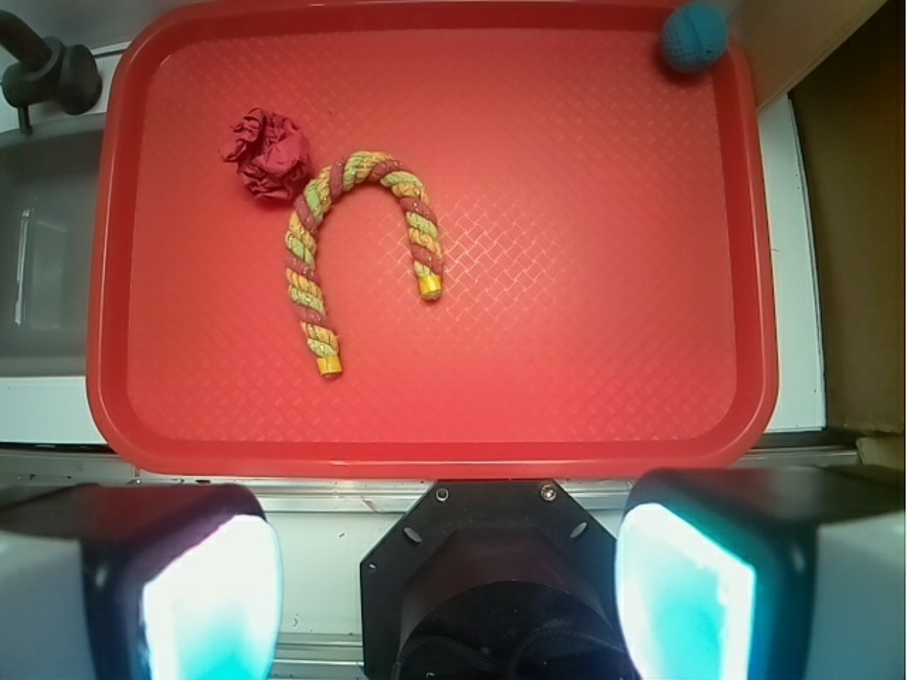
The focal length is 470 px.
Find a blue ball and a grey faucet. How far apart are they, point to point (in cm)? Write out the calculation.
Blue ball: pixel (697, 34), depth ≈ 25.9 cm
Grey faucet: pixel (41, 71), depth ≈ 26.8 cm
Difference across the image ≈ 41.0 cm
Depth difference = 26.8 - 25.9 = 0.9 cm
Distance = √(difference across the image² + depth difference²) = √(41.0² + 0.9²) = 41.0 cm
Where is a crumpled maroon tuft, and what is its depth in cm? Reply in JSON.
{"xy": [267, 153], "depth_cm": 25.6}
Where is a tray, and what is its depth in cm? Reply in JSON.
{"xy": [594, 427], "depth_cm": 27.3}
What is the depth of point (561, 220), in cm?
28.3
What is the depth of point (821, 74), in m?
0.262
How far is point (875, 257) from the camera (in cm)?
23.8
